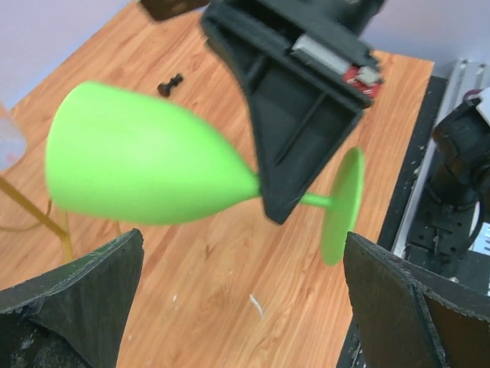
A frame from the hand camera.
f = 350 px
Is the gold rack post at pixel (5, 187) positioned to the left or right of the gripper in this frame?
left
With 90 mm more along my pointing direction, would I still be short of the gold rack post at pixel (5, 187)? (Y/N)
Y
